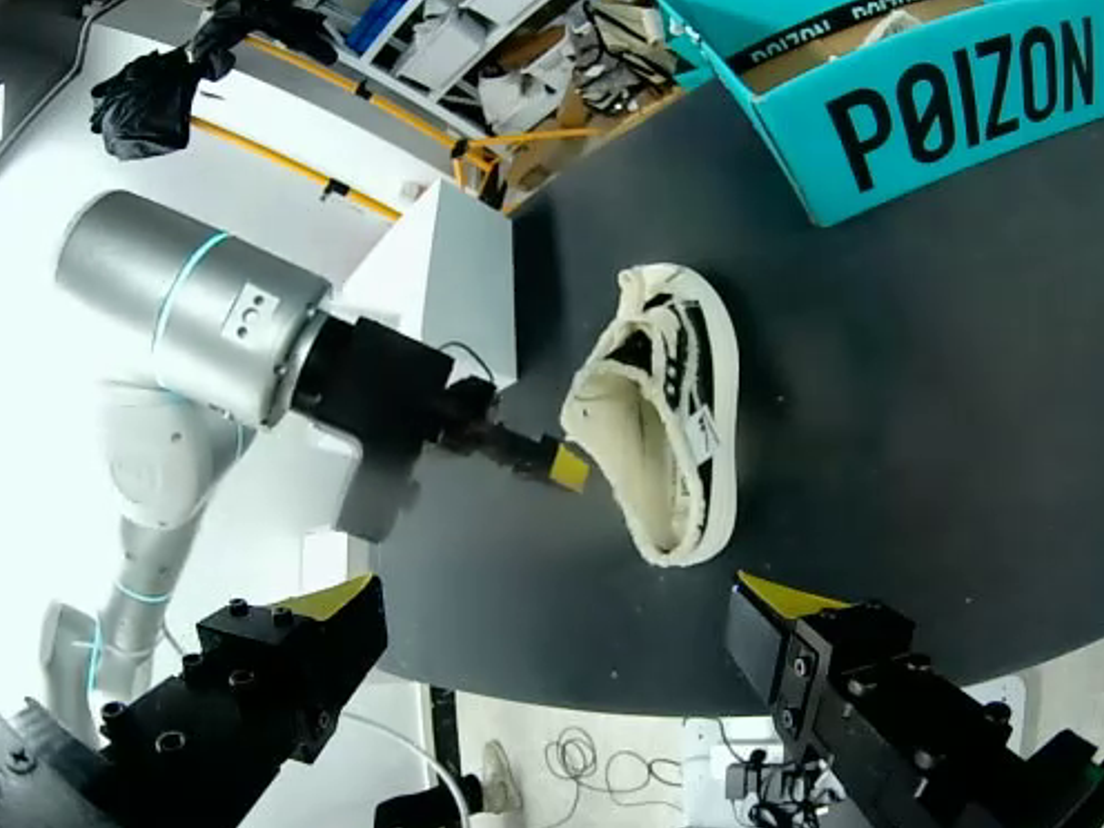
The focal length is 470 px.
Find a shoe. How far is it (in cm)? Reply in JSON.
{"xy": [662, 348], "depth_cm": 33.3}
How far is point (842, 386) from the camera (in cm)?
30.6
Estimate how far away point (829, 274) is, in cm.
32.9
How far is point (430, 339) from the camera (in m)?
0.489
